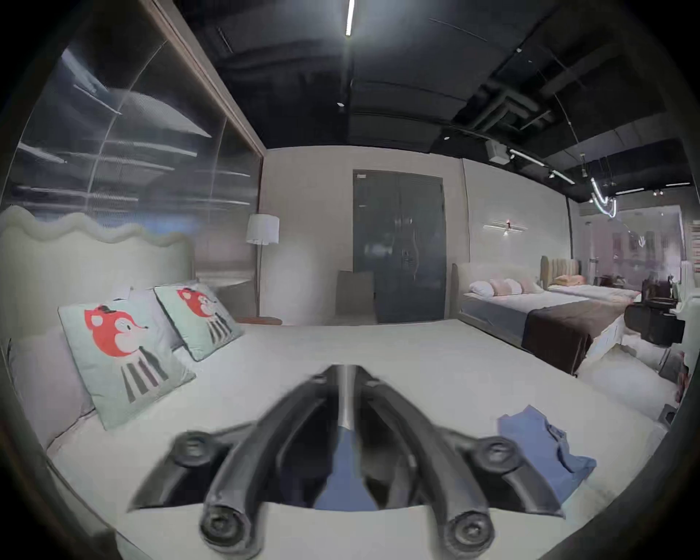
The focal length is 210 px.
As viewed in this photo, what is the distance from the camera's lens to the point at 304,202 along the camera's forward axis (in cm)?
276.2

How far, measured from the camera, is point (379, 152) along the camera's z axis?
9.151 feet

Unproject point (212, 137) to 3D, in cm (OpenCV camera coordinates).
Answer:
(-129.8, -132.7, 134.9)

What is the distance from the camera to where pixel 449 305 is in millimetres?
3040

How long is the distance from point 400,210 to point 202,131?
264.4 centimetres

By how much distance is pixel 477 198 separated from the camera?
291.7cm

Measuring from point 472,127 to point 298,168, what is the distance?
308.1 centimetres

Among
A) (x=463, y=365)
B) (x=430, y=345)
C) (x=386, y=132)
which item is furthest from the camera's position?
(x=386, y=132)

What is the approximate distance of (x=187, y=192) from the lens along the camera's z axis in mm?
1193

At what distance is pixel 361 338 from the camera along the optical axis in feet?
3.560

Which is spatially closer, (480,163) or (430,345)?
(430,345)

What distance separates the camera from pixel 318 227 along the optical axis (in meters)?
2.795

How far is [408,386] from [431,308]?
2662 mm

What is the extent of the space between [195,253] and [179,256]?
305 mm

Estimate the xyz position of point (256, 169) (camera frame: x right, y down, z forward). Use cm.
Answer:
(-136.0, -158.2, 251.4)

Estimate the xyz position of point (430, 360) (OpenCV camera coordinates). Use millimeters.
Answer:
(329, 335, 780)

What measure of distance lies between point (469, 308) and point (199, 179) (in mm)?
3396

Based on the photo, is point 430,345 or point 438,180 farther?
point 438,180

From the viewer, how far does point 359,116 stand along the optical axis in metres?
2.081

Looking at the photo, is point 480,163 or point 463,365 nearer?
point 463,365

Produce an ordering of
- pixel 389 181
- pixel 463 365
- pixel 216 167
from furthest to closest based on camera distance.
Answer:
pixel 389 181, pixel 216 167, pixel 463 365

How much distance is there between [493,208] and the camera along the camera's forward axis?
2948 millimetres

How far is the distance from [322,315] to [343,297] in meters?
0.973
